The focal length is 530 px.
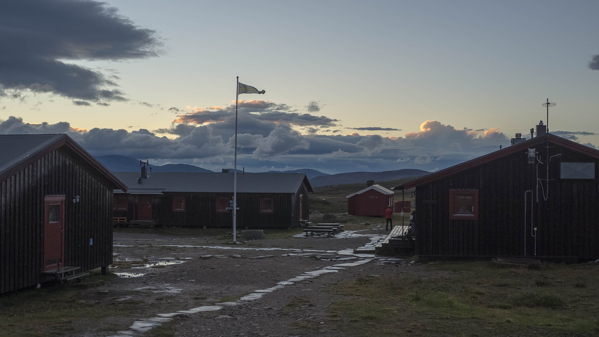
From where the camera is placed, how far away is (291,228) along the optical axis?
4187 centimetres

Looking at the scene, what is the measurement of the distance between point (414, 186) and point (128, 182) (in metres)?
30.7

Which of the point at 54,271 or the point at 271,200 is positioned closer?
the point at 54,271

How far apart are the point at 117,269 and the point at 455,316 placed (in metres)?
13.3

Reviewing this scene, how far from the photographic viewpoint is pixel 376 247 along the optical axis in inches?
971

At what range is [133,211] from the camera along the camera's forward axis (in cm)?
4351

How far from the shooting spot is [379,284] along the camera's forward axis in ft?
52.1

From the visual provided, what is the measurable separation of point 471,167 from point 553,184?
131 inches

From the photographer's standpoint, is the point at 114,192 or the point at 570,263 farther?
the point at 114,192

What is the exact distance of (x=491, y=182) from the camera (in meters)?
21.9

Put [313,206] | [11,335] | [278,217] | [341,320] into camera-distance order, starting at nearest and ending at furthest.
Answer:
[11,335] → [341,320] → [278,217] → [313,206]

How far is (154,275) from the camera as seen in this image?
18.3 m

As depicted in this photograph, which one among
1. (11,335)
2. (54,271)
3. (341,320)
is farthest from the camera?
(54,271)

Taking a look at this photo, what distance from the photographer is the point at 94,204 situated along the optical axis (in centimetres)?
1771

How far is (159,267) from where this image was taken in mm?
20419

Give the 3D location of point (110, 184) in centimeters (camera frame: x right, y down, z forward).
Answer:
(-678, 58, 1888)

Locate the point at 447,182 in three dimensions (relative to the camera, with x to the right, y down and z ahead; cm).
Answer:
(611, 57, 2205)

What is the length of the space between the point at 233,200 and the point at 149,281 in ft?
66.5

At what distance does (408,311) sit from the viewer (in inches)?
471

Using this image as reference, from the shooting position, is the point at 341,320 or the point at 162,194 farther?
the point at 162,194

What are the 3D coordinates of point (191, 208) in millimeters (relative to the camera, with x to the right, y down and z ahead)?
(-8747, 3249, 42450)

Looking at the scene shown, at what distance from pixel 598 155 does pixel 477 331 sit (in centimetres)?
1450

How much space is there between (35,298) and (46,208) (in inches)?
105
